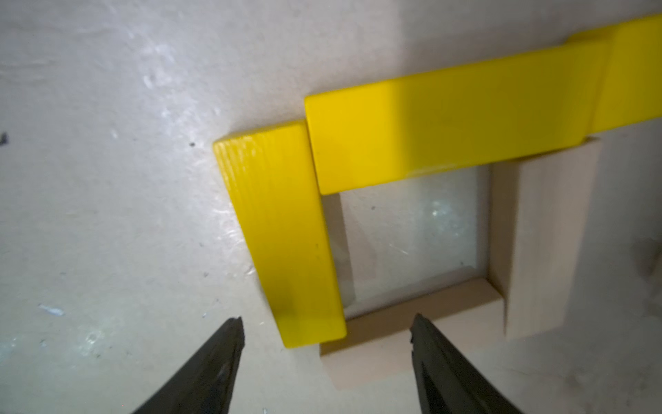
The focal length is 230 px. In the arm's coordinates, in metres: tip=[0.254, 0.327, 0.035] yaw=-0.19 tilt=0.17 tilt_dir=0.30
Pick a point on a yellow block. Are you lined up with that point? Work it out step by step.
Yellow block: pixel (265, 160)
Going straight down, the gripper lands at: (325, 318)
Offset right in the image ≈ -0.020 m
Offset up in the image ≈ 0.066 m
Image right, in the arm's axes = (cos(yaw), sin(yaw)) = (cos(-0.19), sin(-0.19)) = (0.982, -0.189)
Image up, in the arm's axes = (-sin(yaw), cos(yaw)) = (0.189, 0.982)
Move = offset right · image right + offset up · image up = -0.020 · (0.982, -0.189) + 0.066 · (0.189, 0.982) = (-0.007, 0.069) m
Target = tip + move = (0.254, 0.327) + (-0.007, 0.069) = (0.247, 0.396) m
Length of the move = √((-0.007)² + 0.069²) = 0.069 m
Lined up (within 0.02 m)? 0.069 ≥ 0.02, so no
